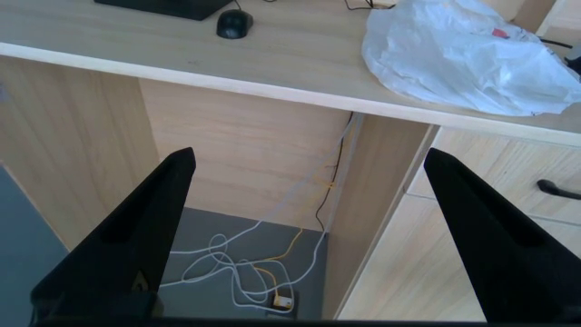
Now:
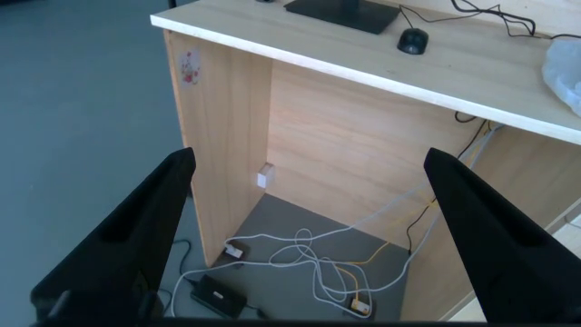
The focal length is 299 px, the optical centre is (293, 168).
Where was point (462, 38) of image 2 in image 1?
[297, 16]
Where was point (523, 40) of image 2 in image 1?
[361, 12]
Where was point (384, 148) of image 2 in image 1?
[274, 138]
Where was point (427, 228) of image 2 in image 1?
[333, 208]
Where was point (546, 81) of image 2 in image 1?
[362, 53]
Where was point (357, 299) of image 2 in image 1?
[277, 295]
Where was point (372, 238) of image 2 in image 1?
[287, 228]
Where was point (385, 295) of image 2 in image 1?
[303, 283]
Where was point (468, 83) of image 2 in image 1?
[278, 63]
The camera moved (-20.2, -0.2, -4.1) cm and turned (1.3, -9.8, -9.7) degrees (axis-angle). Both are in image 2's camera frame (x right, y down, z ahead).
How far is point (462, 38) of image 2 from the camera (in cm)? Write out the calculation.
In image 1: (297, 16)
Lens distortion: small
With the camera's turn undone = (297, 16) rotated by (-1.3, 9.8, 9.7) degrees = (374, 28)
Shift in x = 374 - 462 = -88 px
Pixels from centre = 374 - 293 = 81 px
Depth = (focal length · move right - pixels from centre · move ahead) / shift = (299 · (-20.2) - 81 · (-4.1)) / (-88) = (-6039.8 - (-332.1)) / (-88) = -5707.7 / (-88) = 64.9 cm
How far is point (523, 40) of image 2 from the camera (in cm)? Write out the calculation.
In image 1: (361, 12)
Lens distortion: small
With the camera's turn undone = (361, 12) rotated by (-1.3, 9.8, 9.7) degrees = (443, 30)
Shift in x = 443 - 523 = -80 px
Pixels from centre = 443 - 293 = 150 px
Depth = (focal length · move right - pixels from centre · move ahead) / shift = (299 · (-20.2) - 150 · (-4.1)) / (-80) = (-6039.8 - (-615)) / (-80) = -5424.8 / (-80) = 67.8 cm
